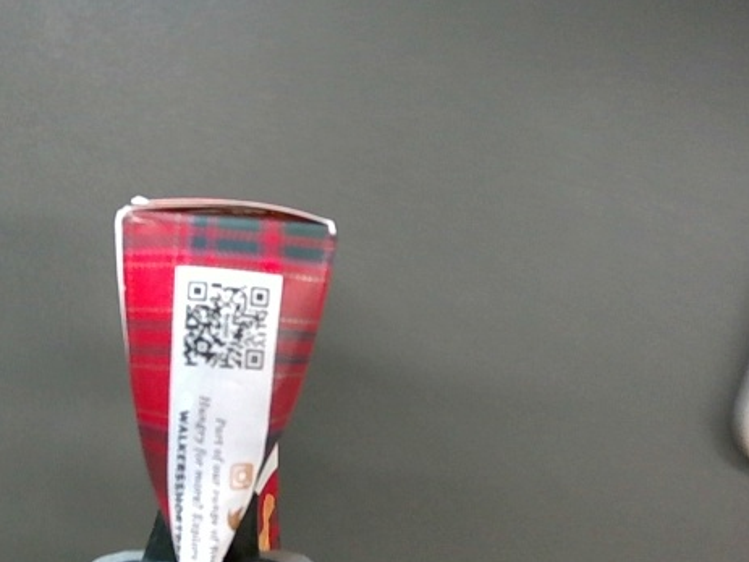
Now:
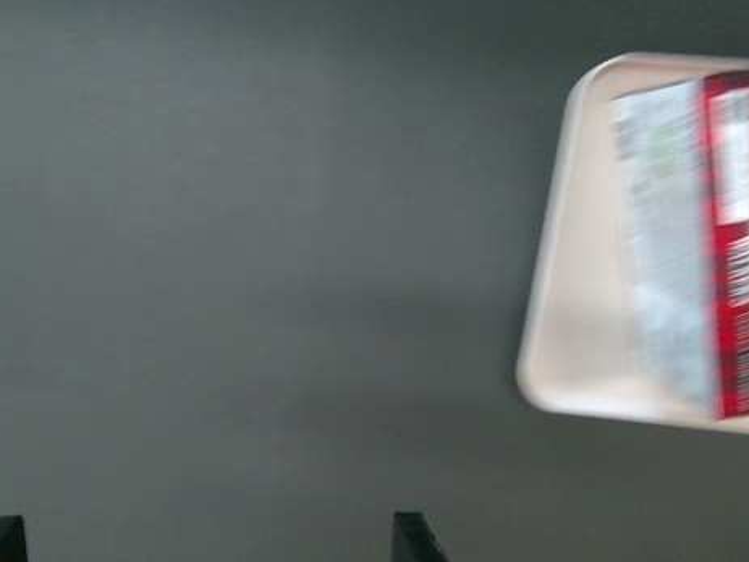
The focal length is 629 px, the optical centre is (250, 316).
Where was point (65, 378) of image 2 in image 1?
[20, 382]
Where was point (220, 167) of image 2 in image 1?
[359, 46]
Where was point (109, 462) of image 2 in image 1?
[78, 537]
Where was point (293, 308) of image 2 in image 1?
[434, 297]
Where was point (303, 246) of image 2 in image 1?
[465, 199]
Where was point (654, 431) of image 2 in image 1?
out of view
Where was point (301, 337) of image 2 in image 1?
[438, 346]
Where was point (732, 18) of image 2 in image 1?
out of view
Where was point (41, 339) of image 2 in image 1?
out of view
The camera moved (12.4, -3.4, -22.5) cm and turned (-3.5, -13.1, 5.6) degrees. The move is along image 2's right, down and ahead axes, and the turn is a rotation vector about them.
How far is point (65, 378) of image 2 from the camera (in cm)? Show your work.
In image 1: (20, 382)
Lens distortion: small
With the camera's turn undone = (20, 382) rotated by (3.5, 13.1, -5.6) degrees = (179, 355)
Shift in x = 179 - 65 = 114 px
Pixels from centre = 179 - 250 = -71 px
Depth = (focal length · move right - pixels from centre · move ahead) / shift = (629 · 12.4 - (-71) · (-22.5)) / 114 = (7799.6 - 1597.5) / 114 = 6202.1 / 114 = 54.4 cm
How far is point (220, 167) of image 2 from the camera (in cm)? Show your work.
In image 1: (359, 46)
Lens distortion: small
With the camera's turn undone = (359, 46) rotated by (3.5, 13.1, -5.6) degrees = (489, -38)
Shift in x = 489 - 220 = 269 px
Pixels from centre = 489 - 250 = 239 px
Depth = (focal length · move right - pixels from centre · move ahead) / shift = (629 · 12.4 - 239 · (-22.5)) / 269 = (7799.6 - (-5377.5)) / 269 = 13177.1 / 269 = 49.0 cm
